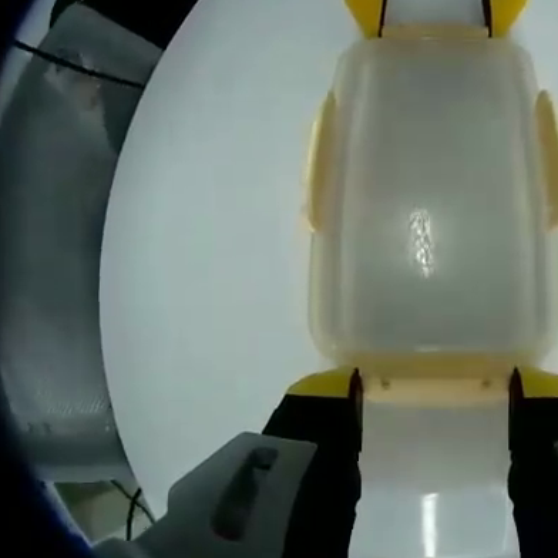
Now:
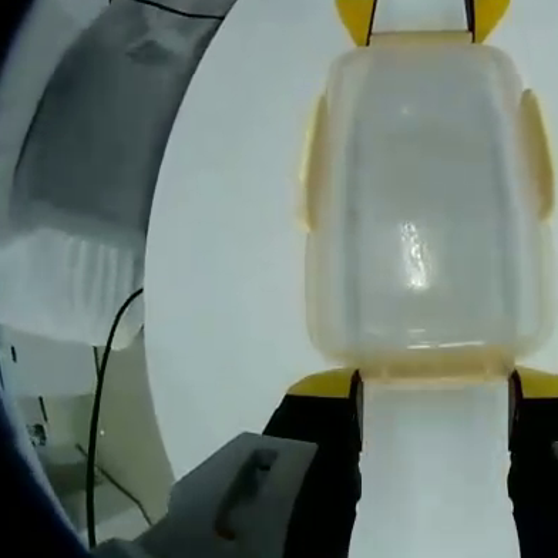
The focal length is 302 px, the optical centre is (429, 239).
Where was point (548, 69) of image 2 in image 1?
out of view
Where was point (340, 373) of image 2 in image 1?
on the gripper
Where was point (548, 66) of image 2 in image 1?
out of view
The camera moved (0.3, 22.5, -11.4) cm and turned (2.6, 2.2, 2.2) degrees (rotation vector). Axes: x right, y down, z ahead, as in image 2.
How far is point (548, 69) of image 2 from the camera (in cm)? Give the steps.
Match in image 1: out of view, so can't triangulate
Depth by eye ≈ 23.6 cm
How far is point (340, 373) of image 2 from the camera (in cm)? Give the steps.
Match in image 1: it moves with the camera, so can't triangulate
Depth by eye ≈ 9.6 cm
